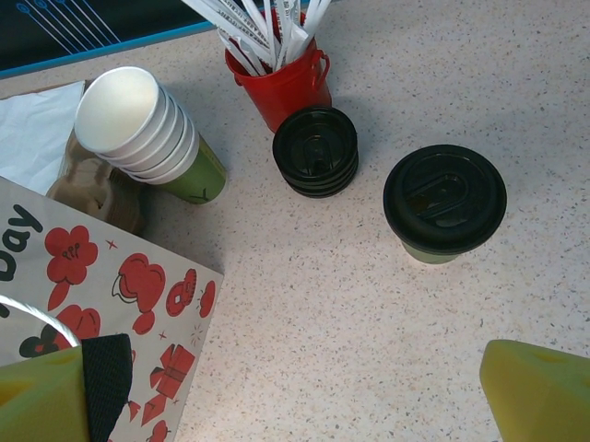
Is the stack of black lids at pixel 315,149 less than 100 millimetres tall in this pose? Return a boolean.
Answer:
True
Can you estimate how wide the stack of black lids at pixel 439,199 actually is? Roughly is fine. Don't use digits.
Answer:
Eighty-seven millimetres.
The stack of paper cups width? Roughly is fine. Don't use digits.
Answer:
Eighty-five millimetres.
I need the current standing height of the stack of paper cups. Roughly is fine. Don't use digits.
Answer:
One hundred seventy-two millimetres.
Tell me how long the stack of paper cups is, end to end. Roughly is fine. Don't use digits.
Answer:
One hundred seventy millimetres.
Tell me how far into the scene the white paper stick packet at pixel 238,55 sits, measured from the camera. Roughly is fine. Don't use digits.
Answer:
Three hundred eighty-two millimetres.
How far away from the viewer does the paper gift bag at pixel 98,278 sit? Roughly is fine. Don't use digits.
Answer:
Two hundred fifty-six millimetres.
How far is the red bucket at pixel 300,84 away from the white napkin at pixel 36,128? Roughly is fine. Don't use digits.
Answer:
Four hundred seven millimetres.
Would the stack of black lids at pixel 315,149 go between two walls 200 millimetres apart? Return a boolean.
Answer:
True
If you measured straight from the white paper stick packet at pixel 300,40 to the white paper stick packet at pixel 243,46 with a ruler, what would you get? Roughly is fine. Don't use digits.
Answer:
Seventy-six millimetres.
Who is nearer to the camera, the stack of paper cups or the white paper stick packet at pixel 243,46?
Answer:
The stack of paper cups.
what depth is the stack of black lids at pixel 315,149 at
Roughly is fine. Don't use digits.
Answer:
Three hundred ninety-one millimetres.
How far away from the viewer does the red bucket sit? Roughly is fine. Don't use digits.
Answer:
Three hundred eighty-one millimetres.
